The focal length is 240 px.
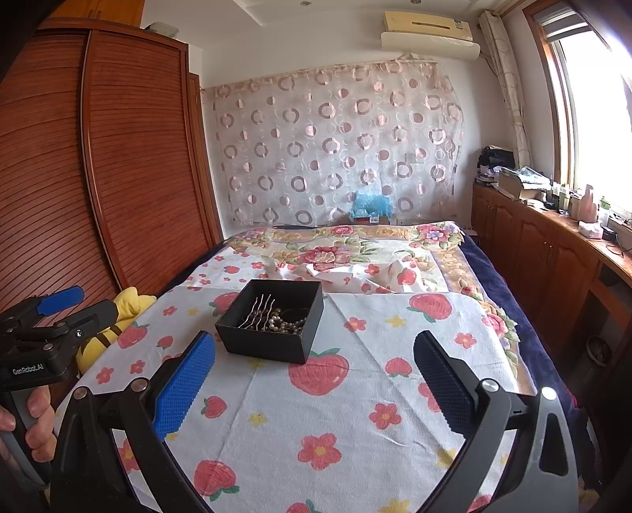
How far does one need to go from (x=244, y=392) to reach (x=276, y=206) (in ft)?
6.921

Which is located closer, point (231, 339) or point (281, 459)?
point (281, 459)

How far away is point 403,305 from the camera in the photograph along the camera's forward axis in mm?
393

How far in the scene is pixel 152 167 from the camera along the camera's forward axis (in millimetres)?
901

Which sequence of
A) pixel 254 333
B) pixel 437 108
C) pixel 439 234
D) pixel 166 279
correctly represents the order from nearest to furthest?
pixel 254 333, pixel 166 279, pixel 439 234, pixel 437 108

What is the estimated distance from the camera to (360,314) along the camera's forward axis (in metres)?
0.390

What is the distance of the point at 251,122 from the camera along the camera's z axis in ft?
6.183

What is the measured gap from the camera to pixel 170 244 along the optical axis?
1074mm

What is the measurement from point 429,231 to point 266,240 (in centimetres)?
97.8

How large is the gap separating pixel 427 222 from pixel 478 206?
522 mm

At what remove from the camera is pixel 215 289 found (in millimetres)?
513

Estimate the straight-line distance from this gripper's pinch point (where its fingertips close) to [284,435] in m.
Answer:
0.172

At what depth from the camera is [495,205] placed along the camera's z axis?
4.752 feet

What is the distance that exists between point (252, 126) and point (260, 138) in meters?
0.141

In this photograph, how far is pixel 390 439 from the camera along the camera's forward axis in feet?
0.640

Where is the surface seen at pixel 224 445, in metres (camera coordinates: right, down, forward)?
(-0.100, 0.197, 0.200)

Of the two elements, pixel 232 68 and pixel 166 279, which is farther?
pixel 232 68

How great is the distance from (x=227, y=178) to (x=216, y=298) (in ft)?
6.682

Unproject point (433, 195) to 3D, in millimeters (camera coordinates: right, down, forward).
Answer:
(1041, -623, 1896)

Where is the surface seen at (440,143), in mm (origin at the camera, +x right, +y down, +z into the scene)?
(1058, -1044, 1668)

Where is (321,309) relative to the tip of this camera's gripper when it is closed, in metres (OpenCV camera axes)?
(0.010, 0.033, 0.261)

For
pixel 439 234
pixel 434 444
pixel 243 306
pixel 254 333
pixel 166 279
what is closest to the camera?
pixel 434 444

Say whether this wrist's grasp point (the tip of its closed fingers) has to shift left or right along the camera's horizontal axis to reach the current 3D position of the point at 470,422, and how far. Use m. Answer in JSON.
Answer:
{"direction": "right", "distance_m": 0.047}

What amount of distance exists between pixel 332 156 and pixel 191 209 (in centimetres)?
127.3

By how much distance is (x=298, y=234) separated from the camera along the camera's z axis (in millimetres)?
1521

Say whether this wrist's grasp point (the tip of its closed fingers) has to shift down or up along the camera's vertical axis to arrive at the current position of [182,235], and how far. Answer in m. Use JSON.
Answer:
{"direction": "up", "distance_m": 0.203}

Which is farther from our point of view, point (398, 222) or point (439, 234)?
point (398, 222)
